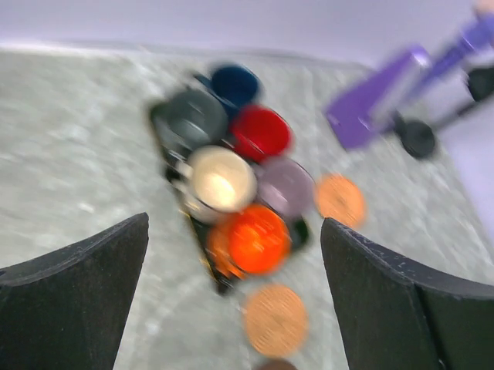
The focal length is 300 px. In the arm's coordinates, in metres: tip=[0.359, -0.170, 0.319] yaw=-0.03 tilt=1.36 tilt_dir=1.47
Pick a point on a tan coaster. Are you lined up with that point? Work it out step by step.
Tan coaster: pixel (275, 316)
Going straight down, the gripper lands at: (165, 295)
Offset right in the picture ≈ 0.158 m
Offset up in the picture ≈ -0.020 m
Picture right, in the arm's axes = (cos(yaw), sin(yaw)) = (cos(-0.03), sin(-0.03)) = (1.000, -0.030)
Picture up, in the arm's axes = (-sin(yaw), cos(yaw)) = (0.030, 1.000)
Move = offset right * picture right + offset up * picture up = 0.158 * (1.000, -0.030) + (-0.020) * (0.030, 1.000) = (0.157, -0.025) m
New position = tip + move = (0.359, -0.170) + (0.157, -0.025) = (0.516, -0.195) m
Distance to move = sqrt(0.157^2 + (-0.025)^2) = 0.159 m
Lined up (within 0.02 m)? 0.159 >= 0.02, so no
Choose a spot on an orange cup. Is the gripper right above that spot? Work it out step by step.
Orange cup: pixel (259, 237)
Going straight down, the gripper lands at: (165, 295)
Offset right in the picture ≈ 0.097 m
Offset up in the picture ≈ 0.065 m
Picture right, in the arm's axes = (cos(yaw), sin(yaw)) = (cos(-0.03), sin(-0.03)) = (1.000, -0.030)
Picture up, in the arm's axes = (-sin(yaw), cos(yaw)) = (0.030, 1.000)
Move = offset right * picture right + offset up * picture up = 0.097 * (1.000, -0.030) + 0.065 * (0.030, 1.000) = (0.099, 0.062) m
New position = tip + move = (0.359, -0.170) + (0.099, 0.062) = (0.458, -0.108) m
Distance to move = sqrt(0.099^2 + 0.062^2) = 0.117 m
Lined up (within 0.02 m)? 0.117 >= 0.02, so no
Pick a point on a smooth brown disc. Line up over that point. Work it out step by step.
Smooth brown disc: pixel (340, 200)
Going straight down, the gripper lands at: (165, 295)
Offset right in the picture ≈ 0.289 m
Offset up in the picture ≈ 0.181 m
Picture right, in the arm's axes = (cos(yaw), sin(yaw)) = (cos(-0.03), sin(-0.03)) = (1.000, -0.030)
Picture up, in the arm's axes = (-sin(yaw), cos(yaw)) = (0.030, 1.000)
Move = offset right * picture right + offset up * picture up = 0.289 * (1.000, -0.030) + 0.181 * (0.030, 1.000) = (0.294, 0.172) m
New position = tip + move = (0.359, -0.170) + (0.294, 0.172) = (0.653, 0.002) m
Distance to move = sqrt(0.294^2 + 0.172^2) = 0.341 m
Lined up before the move (within 0.02 m)? 0.341 >= 0.02, so no
